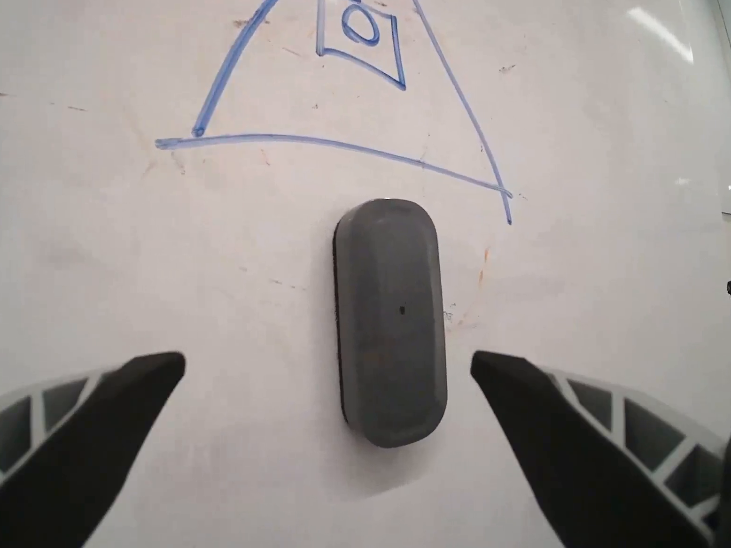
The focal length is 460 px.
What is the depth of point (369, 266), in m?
0.221
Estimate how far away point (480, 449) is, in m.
0.274
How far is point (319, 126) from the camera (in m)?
0.246
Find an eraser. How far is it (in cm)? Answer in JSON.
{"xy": [389, 327], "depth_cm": 22.2}
